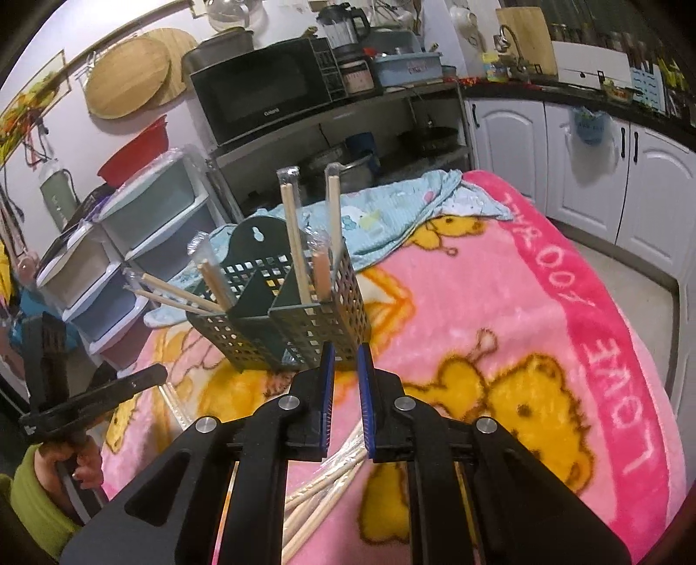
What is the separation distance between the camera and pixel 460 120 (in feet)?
3.62

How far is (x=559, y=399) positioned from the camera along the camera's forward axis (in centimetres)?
16.9

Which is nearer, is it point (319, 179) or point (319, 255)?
point (319, 255)

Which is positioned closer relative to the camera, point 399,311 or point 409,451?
point 409,451

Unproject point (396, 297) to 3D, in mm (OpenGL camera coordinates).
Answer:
(65, -15, -336)

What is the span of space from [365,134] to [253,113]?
21.86 inches

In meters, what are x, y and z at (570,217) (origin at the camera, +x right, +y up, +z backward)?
(1.082, 0.325, -0.916)

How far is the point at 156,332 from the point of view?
0.46m

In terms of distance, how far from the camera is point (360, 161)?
2.798 feet

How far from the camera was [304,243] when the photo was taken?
10.03 inches

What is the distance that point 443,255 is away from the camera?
14.42 inches

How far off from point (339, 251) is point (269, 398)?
0.18 m

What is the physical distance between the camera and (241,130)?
2.091 ft

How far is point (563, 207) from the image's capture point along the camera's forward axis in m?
0.92

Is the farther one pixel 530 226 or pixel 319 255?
pixel 530 226

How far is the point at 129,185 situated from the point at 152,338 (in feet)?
1.46

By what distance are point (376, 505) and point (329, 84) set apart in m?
0.99
